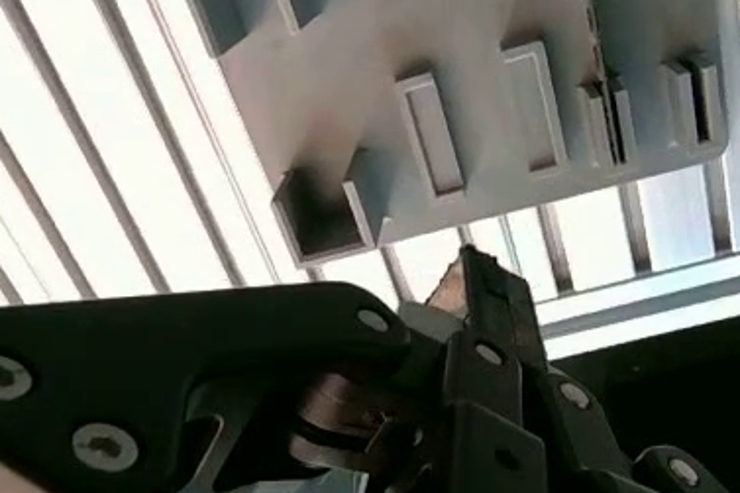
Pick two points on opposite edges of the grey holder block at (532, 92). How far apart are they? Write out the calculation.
True size ~ 5.5 cm
Edge pixels: (522, 46), (550, 173)
Size in the image = sqrt((550 - 522)**2 + (173 - 46)**2) = 130 px
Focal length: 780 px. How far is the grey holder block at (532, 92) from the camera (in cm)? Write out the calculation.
Distance = focal length * true size / size in the image = 780 * 5.5 / 130 = 33.0 cm
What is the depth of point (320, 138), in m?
0.351
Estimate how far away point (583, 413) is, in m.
0.126
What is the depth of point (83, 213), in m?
0.379
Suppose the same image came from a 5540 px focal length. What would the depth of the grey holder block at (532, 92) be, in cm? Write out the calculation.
Distance = focal length * true size / size in the image = 5540 * 5.5 / 130 = 234.4 cm
